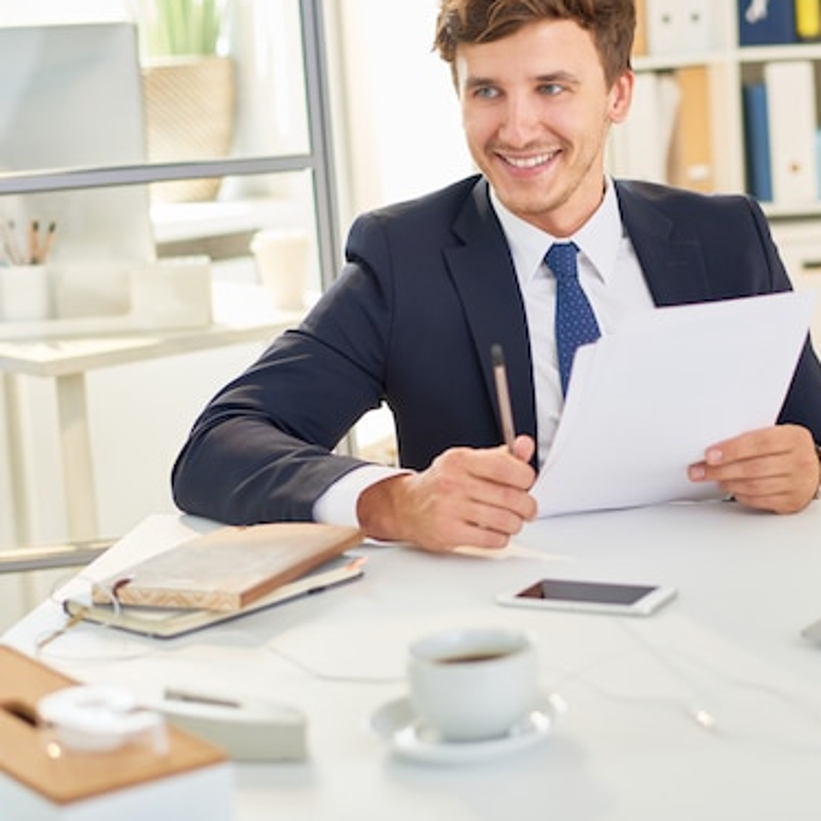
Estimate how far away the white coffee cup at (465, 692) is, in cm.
146.5
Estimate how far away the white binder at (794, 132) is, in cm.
470.7
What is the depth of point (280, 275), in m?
3.750
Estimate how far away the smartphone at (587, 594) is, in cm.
182.8
